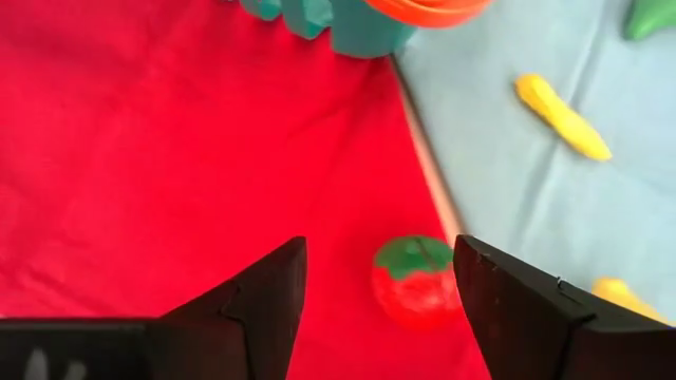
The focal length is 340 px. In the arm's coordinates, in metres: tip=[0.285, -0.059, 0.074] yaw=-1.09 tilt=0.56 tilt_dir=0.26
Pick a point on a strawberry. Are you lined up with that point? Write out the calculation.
Strawberry: pixel (415, 283)
Where the gripper would land: (341, 257)
Gap right in the image ≈ 0.029 m
Gap up in the image ≈ -0.012 m
Image right, in the arm's axes = (cos(yaw), sin(yaw)) = (cos(-1.09), sin(-1.09)) = (0.462, -0.887)
Image up, in the arm's axes = (-sin(yaw), cos(yaw)) = (0.887, 0.462)
Move = gap right × image right + gap up × image up = 0.029 × (0.462, -0.887) + (-0.012) × (0.887, 0.462) = (0.003, -0.031) m
Target = tip + move = (0.285, -0.059) + (0.003, -0.031) = (0.288, -0.090) m
Length of the move = √(0.003² + (-0.031)²) = 0.031 m
Lined up (within 0.02 m)? 0.031 ≥ 0.02, so no
